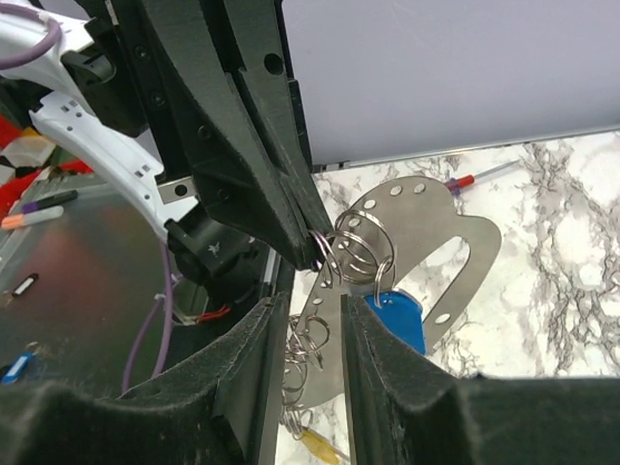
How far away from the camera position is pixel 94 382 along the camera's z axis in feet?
1.798

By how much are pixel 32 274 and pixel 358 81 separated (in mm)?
616

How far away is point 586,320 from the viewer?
43.4 cm

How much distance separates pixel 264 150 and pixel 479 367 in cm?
36.8

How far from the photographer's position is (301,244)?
0.156m

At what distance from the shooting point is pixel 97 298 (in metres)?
0.653

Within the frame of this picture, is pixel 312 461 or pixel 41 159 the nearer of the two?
pixel 312 461

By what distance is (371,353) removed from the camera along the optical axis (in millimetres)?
89

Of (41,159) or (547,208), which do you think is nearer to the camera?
(547,208)

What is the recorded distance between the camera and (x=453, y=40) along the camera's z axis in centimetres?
60.6

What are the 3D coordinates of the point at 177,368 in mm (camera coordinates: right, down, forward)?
(-26, 27, 86)

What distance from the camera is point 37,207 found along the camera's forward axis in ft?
2.819

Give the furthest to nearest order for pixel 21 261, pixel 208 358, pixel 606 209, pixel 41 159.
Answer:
pixel 41 159
pixel 21 261
pixel 606 209
pixel 208 358

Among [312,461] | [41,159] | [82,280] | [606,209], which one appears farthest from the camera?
[41,159]

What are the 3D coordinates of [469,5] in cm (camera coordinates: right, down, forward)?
(21.0, -29.9, 57.1)

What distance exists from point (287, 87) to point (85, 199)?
801 mm

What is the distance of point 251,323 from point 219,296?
1.492ft

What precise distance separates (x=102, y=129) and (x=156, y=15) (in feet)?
1.159

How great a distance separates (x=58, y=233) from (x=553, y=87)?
0.862 metres

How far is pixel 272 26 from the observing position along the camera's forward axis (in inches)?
7.05

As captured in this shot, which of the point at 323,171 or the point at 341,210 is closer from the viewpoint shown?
the point at 341,210

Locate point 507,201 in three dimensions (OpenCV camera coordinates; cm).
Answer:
(26.4, -4.1, 57.4)

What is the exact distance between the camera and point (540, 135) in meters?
0.694
